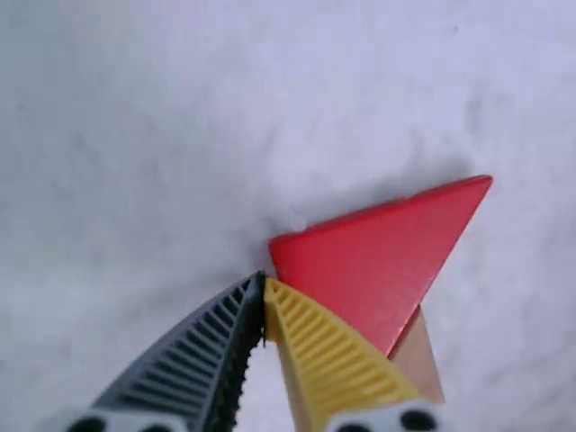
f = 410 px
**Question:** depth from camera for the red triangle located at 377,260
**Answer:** 11.8 cm

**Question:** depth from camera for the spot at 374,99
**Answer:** 11.9 cm

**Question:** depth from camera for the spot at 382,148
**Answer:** 12.2 cm

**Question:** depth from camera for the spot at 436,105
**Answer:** 12.1 cm

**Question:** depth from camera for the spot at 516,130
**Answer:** 12.4 cm

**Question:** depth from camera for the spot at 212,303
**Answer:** 10.6 cm

